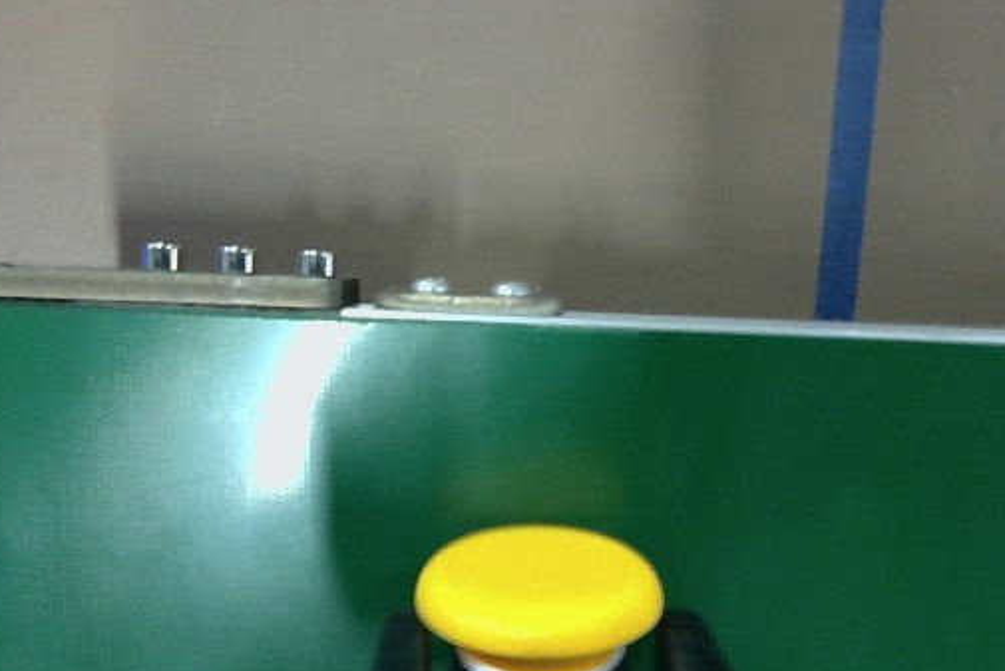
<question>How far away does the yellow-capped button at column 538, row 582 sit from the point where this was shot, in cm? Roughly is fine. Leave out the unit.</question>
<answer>15</answer>
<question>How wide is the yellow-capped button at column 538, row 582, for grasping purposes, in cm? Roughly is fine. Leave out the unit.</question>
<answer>4</answer>
